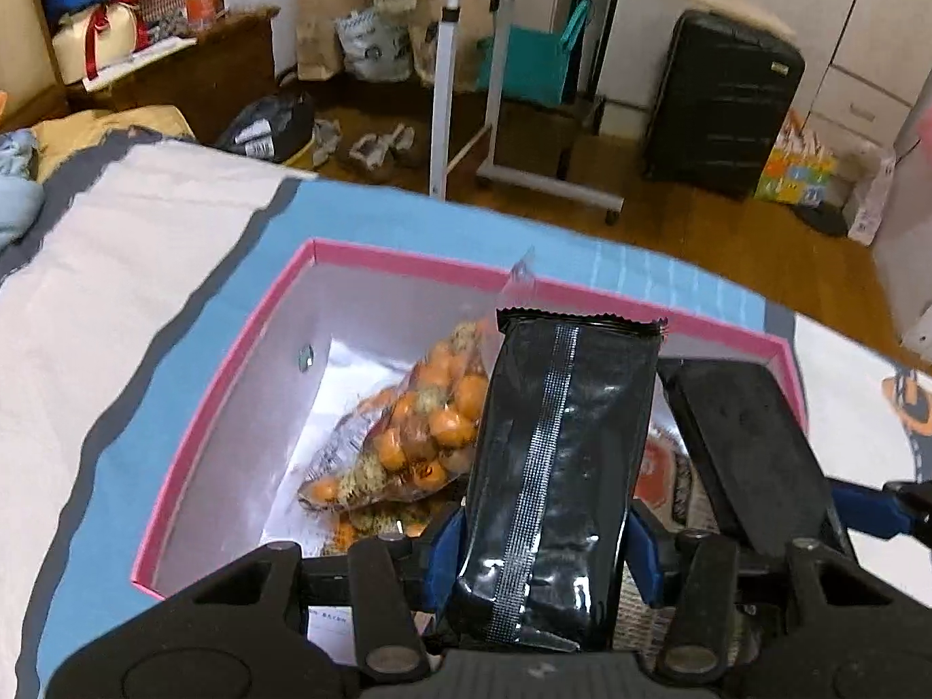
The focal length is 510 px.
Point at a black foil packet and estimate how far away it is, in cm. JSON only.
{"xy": [555, 479], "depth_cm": 14.0}
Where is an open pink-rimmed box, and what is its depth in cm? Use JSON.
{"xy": [192, 444], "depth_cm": 18.2}
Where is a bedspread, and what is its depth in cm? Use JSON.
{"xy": [370, 213], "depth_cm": 44.9}
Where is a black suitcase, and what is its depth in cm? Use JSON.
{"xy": [719, 104], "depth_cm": 116.1}
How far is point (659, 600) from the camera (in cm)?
10.5
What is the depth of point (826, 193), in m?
1.462
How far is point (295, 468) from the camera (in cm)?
28.8
